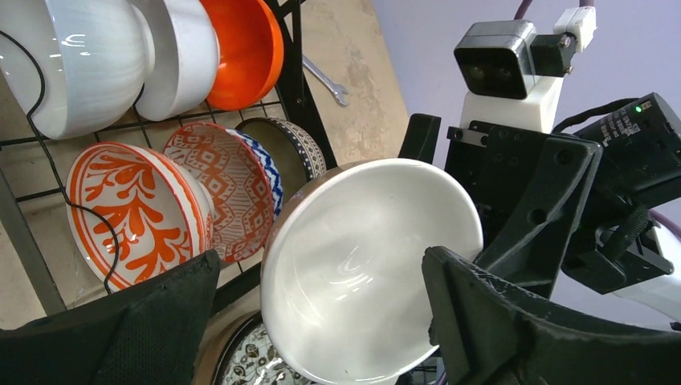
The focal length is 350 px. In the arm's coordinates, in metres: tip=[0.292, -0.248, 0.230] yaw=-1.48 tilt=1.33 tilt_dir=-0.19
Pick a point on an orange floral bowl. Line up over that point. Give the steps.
Orange floral bowl: pixel (128, 184)
Spot straight below the gripper: (302, 258)
Gap right in the picture ~ -0.031 m
Gap up in the picture ~ 0.073 m
Picture right, in the arm's axes = (cos(yaw), sin(yaw)) = (cos(-1.48), sin(-1.48)) = (0.091, -0.996)
Picture up, in the arm's axes = (-sin(yaw), cos(yaw)) = (0.996, 0.091)
Move = gap right * picture right + gap up * picture up = -0.031 * (0.091, -0.996) + 0.073 * (0.996, 0.091) = (0.070, 0.038) m
New position = tip + move = (0.292, -0.248) + (0.070, 0.038) = (0.362, -0.210) m
Distance to move = sqrt(0.070**2 + 0.038**2) = 0.080 m
Lined up already (within 0.02 m)? 0.080 >= 0.02, so no
